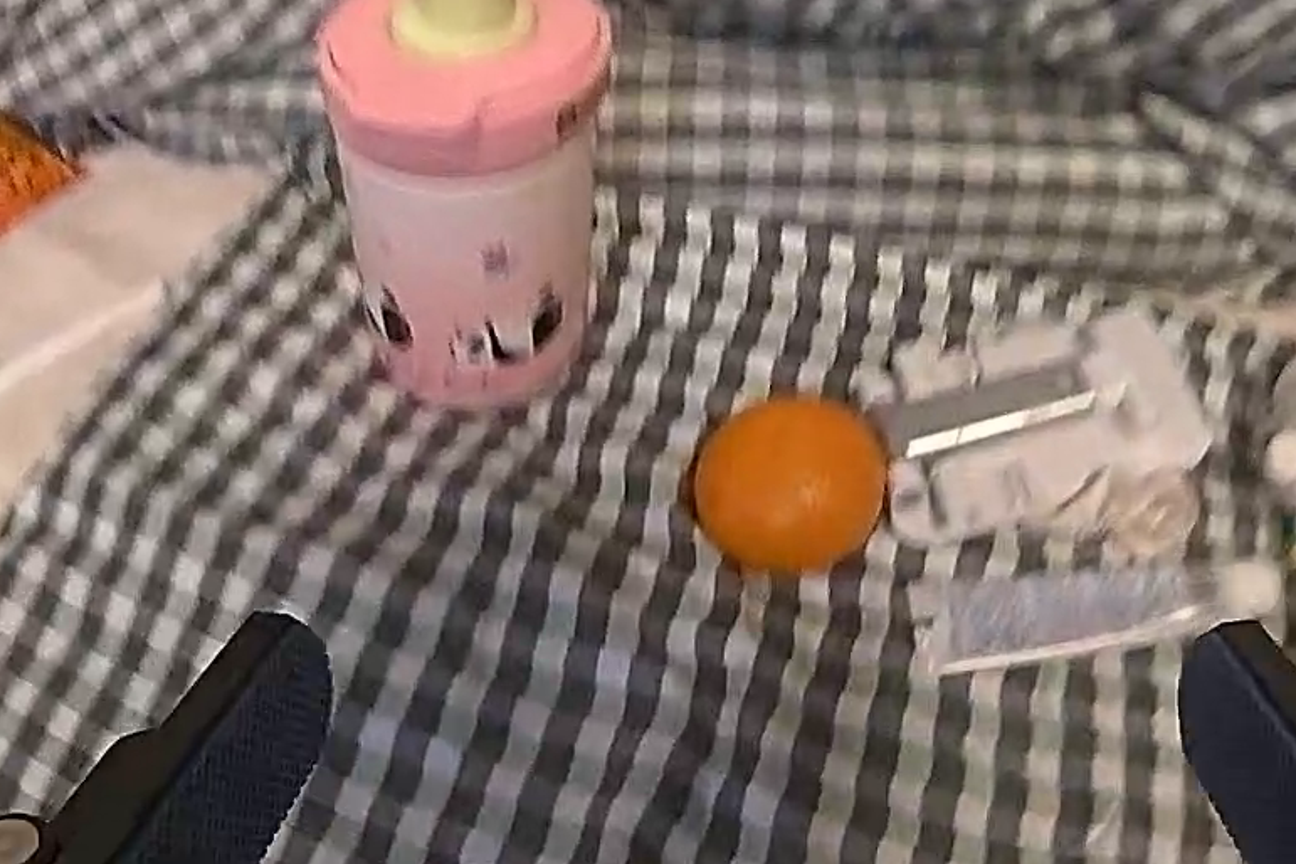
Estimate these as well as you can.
- is the orange located at (787, 488) thinner than 2 centimetres across
= no
- how far is the pink bottle located at (459, 63) from the orange located at (787, 488) in real life
Give it in centimeters.
= 14.7
